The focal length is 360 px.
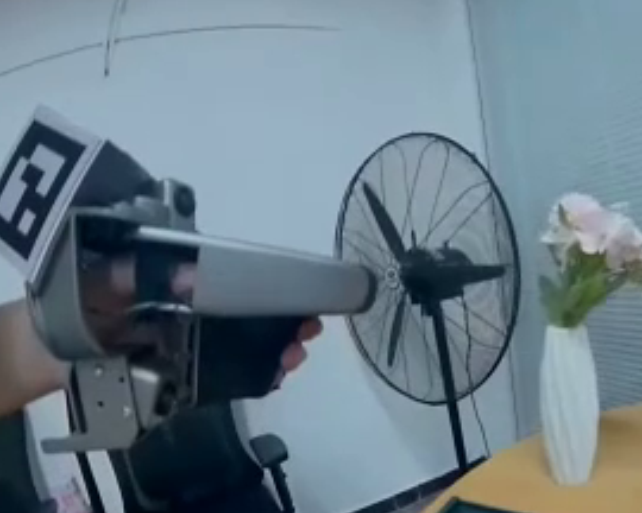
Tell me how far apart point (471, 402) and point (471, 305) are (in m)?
0.618

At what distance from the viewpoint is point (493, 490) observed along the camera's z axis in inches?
13.96

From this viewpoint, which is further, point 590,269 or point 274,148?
point 274,148

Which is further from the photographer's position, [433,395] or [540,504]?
[433,395]

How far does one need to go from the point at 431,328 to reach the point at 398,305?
0.140 meters

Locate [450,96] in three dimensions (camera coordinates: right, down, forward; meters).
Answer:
(0.509, -0.741, 1.588)

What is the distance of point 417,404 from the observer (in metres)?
1.485

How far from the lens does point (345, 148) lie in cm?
158.5

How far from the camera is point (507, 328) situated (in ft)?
2.417

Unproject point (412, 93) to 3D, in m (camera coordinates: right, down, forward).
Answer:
(0.350, -0.738, 1.635)

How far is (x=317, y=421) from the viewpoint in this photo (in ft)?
4.801

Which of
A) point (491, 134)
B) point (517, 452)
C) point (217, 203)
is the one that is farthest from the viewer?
point (217, 203)

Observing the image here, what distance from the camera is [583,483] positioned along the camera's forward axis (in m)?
0.294

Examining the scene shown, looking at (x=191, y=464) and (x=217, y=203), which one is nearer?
(x=191, y=464)

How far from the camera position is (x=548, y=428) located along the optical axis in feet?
1.071

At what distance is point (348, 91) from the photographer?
1.619m

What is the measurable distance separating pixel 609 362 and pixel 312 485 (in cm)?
133.9

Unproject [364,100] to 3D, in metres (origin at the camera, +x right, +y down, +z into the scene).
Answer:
(0.149, -0.665, 1.617)

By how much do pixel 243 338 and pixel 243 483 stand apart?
1.361m

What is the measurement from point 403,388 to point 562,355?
2.953 feet

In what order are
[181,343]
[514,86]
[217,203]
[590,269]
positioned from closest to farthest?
[181,343] → [590,269] → [514,86] → [217,203]

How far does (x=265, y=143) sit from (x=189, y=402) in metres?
1.465

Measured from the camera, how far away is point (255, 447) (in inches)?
41.22
